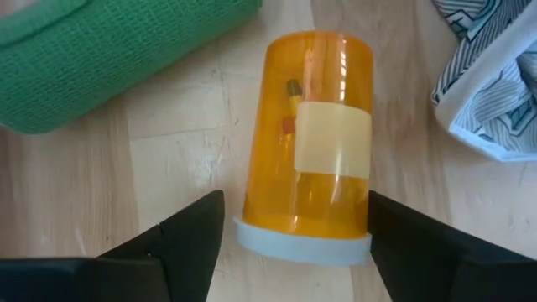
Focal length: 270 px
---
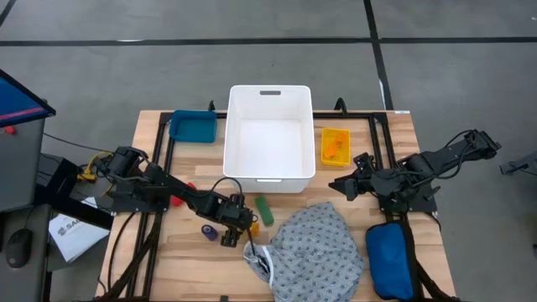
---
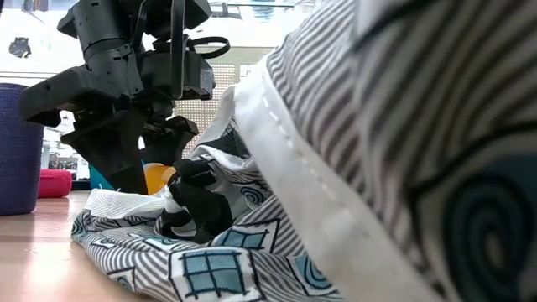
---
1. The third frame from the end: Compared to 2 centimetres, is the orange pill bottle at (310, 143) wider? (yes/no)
yes
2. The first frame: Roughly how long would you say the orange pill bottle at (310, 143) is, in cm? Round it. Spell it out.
seven centimetres
